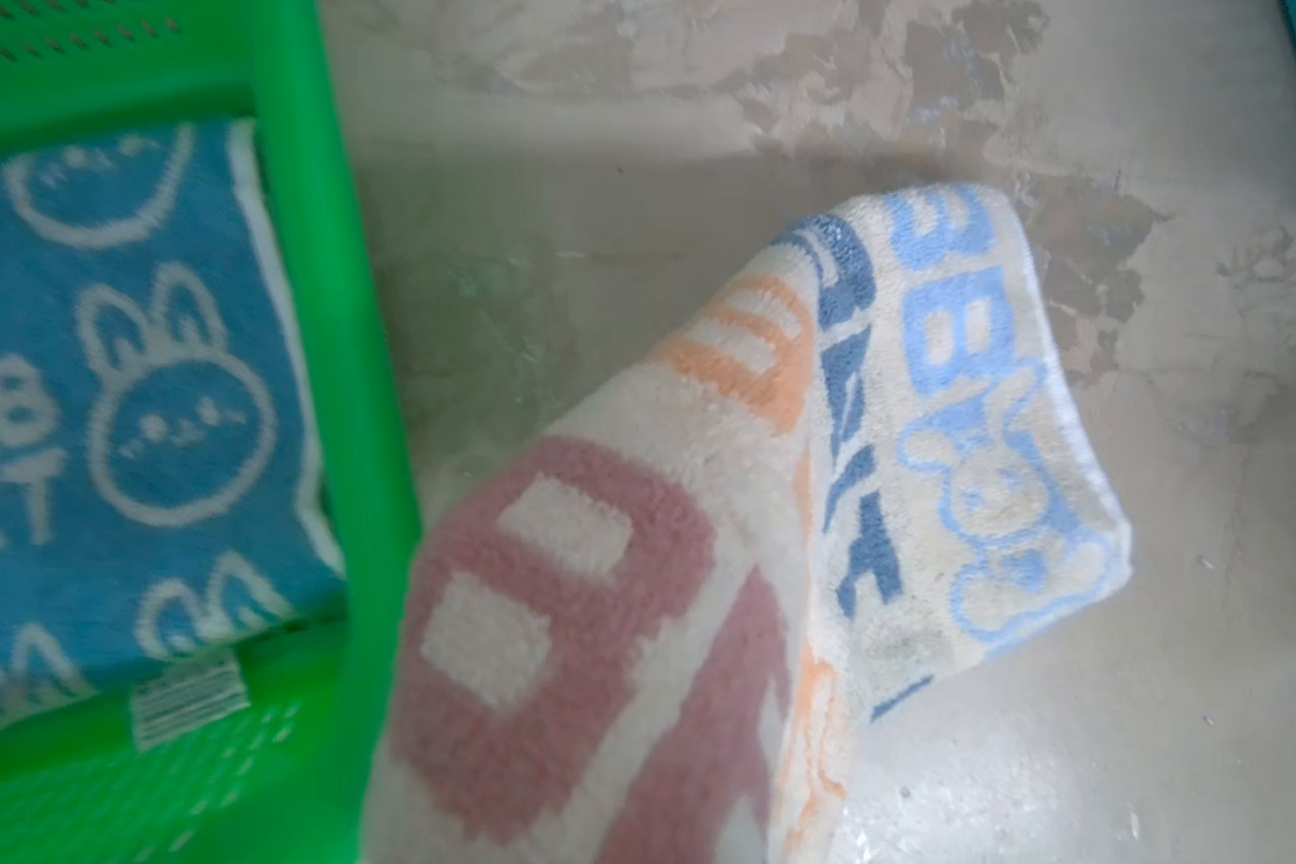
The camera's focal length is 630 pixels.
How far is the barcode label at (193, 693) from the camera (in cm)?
18.2
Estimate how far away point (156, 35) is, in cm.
20.4
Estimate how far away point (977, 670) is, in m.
0.225
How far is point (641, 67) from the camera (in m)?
0.236
